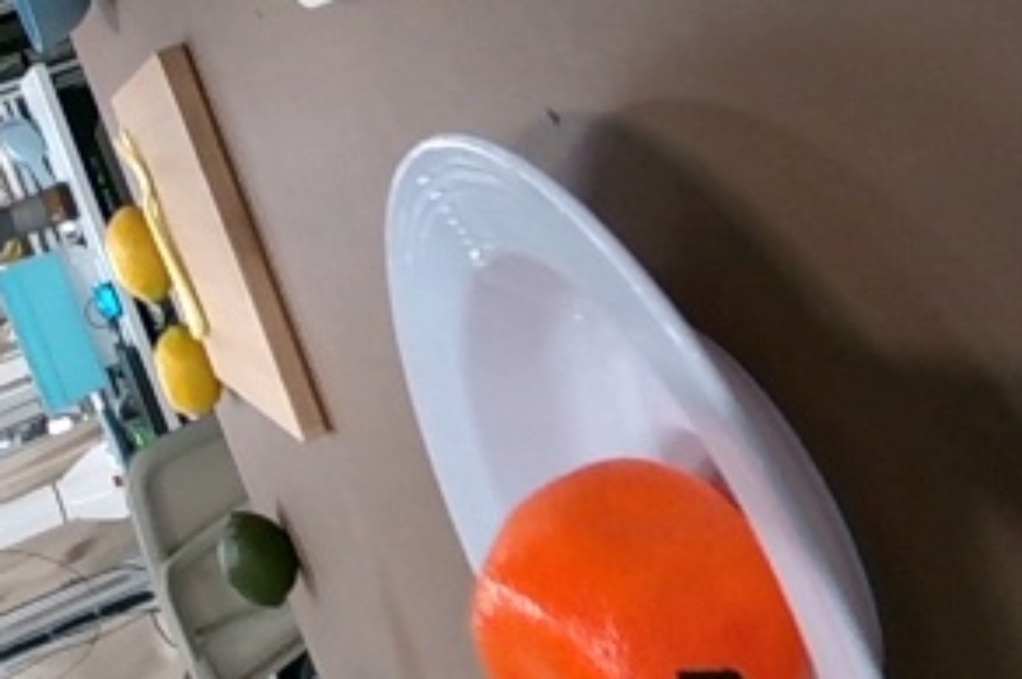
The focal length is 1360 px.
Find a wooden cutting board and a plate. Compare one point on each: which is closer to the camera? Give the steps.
Wooden cutting board: pixel (159, 106), depth ≈ 82.9 cm
Plate: pixel (547, 351), depth ≈ 34.3 cm
Depths: 34.3 < 82.9
Answer: plate
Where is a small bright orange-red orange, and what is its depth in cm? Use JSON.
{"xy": [624, 579], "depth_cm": 25.8}
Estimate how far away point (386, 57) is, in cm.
43.2
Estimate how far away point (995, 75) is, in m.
0.185
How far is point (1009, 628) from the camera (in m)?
0.229
